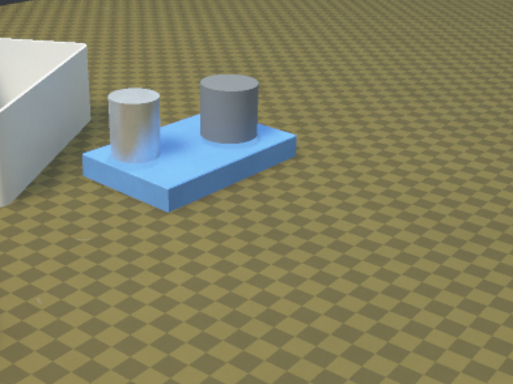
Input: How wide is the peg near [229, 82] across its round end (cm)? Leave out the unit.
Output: 3.0
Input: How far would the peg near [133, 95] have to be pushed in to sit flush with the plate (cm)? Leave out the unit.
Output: 3.0
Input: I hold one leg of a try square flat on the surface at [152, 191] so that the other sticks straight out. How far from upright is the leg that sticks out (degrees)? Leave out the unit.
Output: 89
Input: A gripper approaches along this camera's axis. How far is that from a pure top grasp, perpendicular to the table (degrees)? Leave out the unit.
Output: 65
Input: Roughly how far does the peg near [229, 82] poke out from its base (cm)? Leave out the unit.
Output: 2.8
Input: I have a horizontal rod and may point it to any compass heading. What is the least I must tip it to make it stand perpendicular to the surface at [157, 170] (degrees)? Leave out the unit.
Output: 90
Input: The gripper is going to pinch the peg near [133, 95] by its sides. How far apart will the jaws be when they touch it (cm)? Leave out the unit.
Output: 2.5
